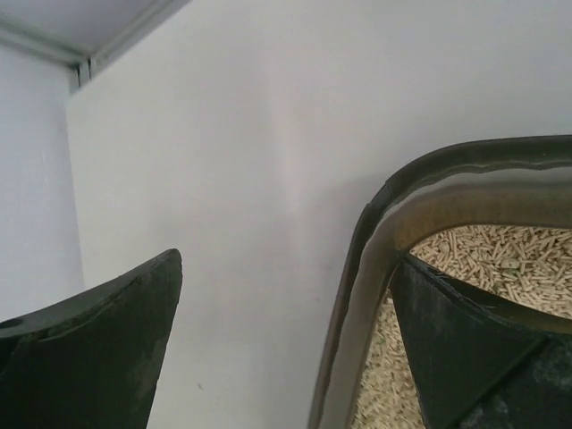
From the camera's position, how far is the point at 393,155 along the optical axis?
0.239m

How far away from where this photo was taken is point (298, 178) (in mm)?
279

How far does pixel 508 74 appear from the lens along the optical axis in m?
0.203

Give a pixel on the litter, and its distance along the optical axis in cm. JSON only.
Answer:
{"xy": [483, 255], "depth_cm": 18.1}

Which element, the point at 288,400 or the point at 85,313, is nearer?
the point at 85,313

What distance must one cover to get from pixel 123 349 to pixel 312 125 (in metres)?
0.216

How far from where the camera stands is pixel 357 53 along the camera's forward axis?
0.834 ft

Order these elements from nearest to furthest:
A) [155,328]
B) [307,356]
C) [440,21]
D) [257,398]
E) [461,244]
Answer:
[155,328] < [461,244] < [440,21] < [307,356] < [257,398]

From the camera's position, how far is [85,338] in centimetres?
7.9

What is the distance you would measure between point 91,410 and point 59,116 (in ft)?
1.728

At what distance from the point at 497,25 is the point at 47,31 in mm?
513

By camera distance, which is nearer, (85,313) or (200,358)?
(85,313)

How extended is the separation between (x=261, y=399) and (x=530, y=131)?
278mm

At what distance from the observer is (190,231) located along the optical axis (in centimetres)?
34.3

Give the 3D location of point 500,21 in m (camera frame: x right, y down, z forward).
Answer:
(0.127, -0.116, 0.206)

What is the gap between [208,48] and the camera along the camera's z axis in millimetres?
336

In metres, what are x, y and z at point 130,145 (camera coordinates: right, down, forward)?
(-0.183, -0.081, 0.400)

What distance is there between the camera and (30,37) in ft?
1.466
